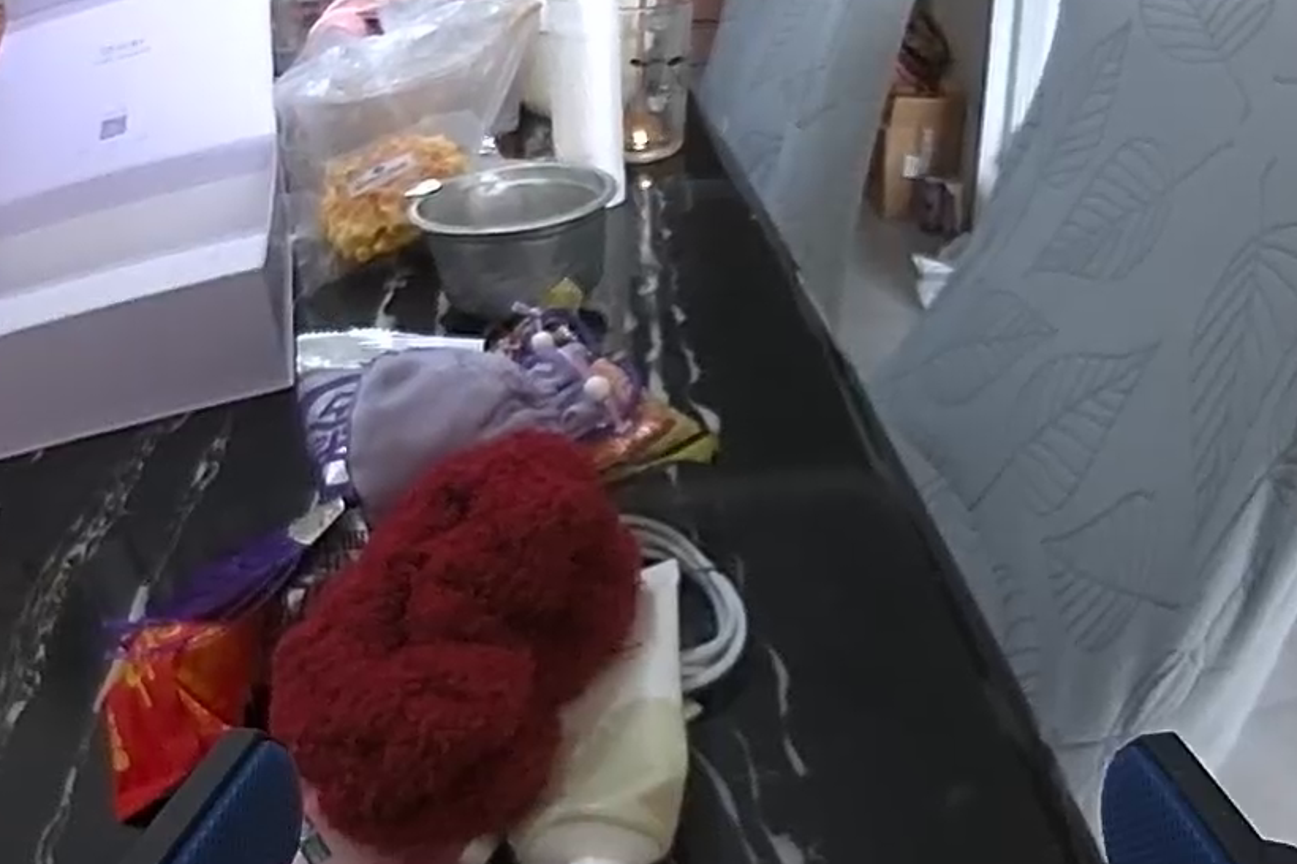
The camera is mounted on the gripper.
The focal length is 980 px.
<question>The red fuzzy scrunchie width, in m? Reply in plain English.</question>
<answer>The true width of the red fuzzy scrunchie is 0.062 m.</answer>
